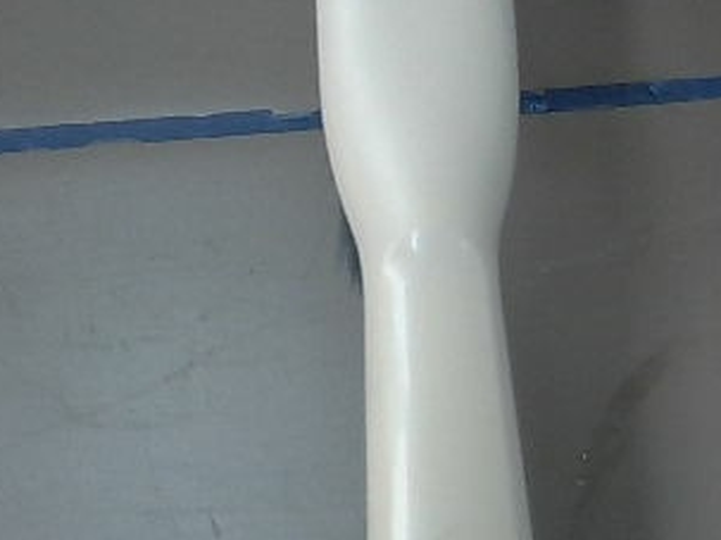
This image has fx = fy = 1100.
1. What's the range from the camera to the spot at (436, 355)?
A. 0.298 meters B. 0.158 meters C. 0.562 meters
B
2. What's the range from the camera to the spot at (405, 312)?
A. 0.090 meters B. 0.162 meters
B
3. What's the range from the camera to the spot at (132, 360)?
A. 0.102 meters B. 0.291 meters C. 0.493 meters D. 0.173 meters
C
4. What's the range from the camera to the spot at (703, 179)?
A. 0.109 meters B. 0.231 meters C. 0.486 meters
C
